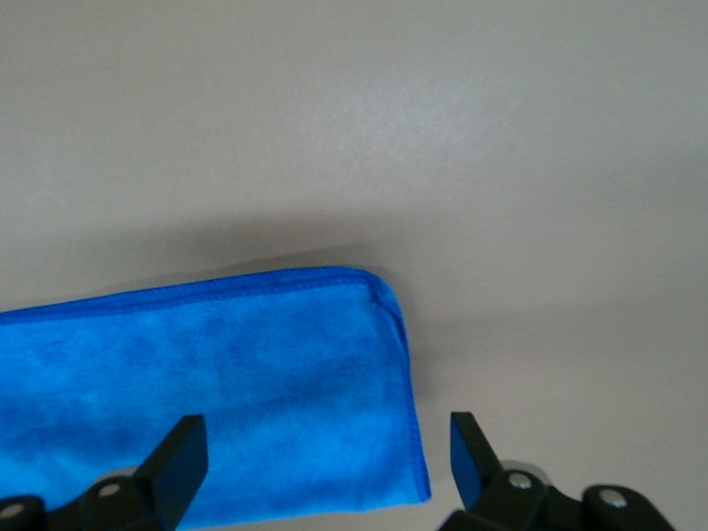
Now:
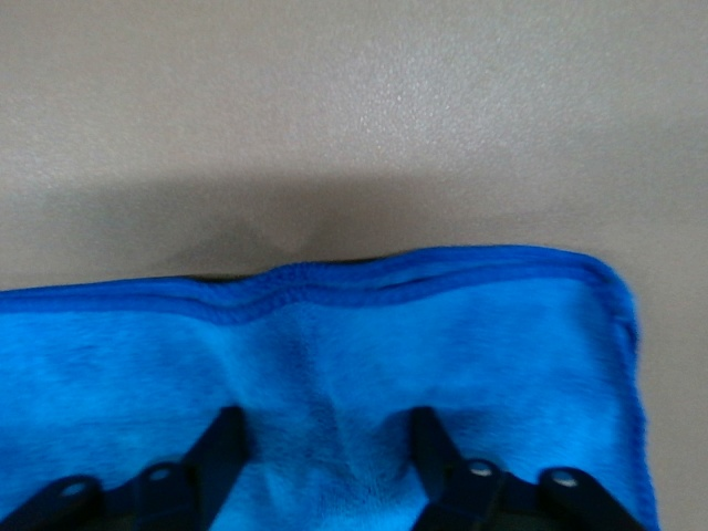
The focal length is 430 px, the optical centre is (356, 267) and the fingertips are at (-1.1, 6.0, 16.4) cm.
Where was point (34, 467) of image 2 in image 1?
[28, 419]
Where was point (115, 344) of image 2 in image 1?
[75, 338]
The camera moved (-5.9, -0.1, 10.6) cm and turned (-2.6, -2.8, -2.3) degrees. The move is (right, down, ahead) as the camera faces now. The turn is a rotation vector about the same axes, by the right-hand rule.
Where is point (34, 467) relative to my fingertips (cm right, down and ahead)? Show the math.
Same point in image 1: (28, 419)
Lens distortion: small
Corrected for the turn = (28, 419) rotated by (2.6, 2.8, 2.3) degrees = (59, 380)
Disparity in y = 380 - 467 = -87 px
Pixels from centre = 380 - 267 = 113 px
Depth = (focal length * move down - pixels from centre * move ahead) / disparity = (430 * (-0.1) - 113 * 10.6) / (-87) = (-43 - 1197.8) / (-87) = -1240.8 / (-87) = 14.3 cm
Right of the camera = (x - centre x) * depth / focal length = (34 - 356) * 14.3 / 430 = -10.7 cm
Down from the camera = (y - centre y) * depth / focal length = (467 - 267) * 14.3 / 430 = 6.7 cm
From the fingertips = (right, down, depth) - fingertips = (-10.7, 6.7, 14.3) - (-1.1, 6.0, 16.4) = (-9.6, 0.7, -2.1) cm
Is that point where the fingertips would close? no
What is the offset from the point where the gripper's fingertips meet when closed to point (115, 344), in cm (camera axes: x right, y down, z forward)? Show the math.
Same point in image 1: (75, 338)
Lens distortion: small, but the shift is too small to rely on once the turn is undone
Estimated depth ~ 14.6 cm
Right of the camera = (x - centre x) * depth / focal length = (115 - 356) * 14.6 / 430 = -8.2 cm
Down from the camera = (y - centre y) * depth / focal length = (344 - 267) * 14.6 / 430 = 2.6 cm
From the fingertips = (right, down, depth) - fingertips = (-8.2, 2.6, 14.6) - (-1.1, 6.0, 16.4) = (-7.1, -3.4, -1.8) cm
Is that point where the fingertips would close? no
